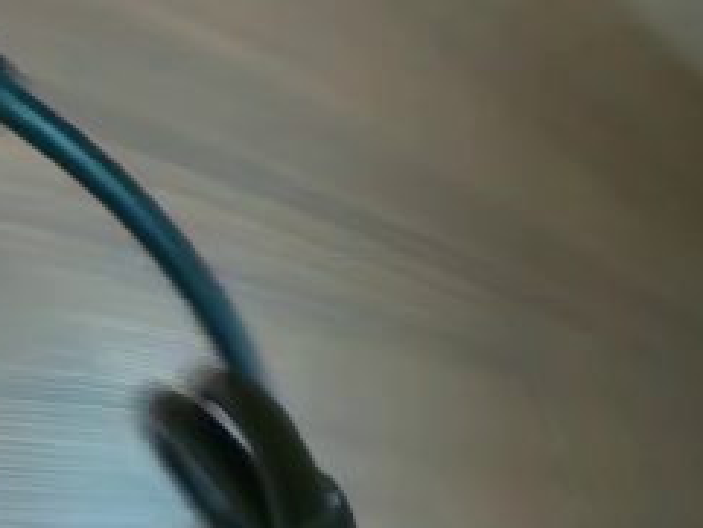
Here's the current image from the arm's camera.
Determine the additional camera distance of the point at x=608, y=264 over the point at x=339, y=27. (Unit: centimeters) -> 22.5 cm
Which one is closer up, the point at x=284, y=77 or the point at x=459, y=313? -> The point at x=284, y=77
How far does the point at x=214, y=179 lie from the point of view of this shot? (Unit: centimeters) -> 40.4 cm
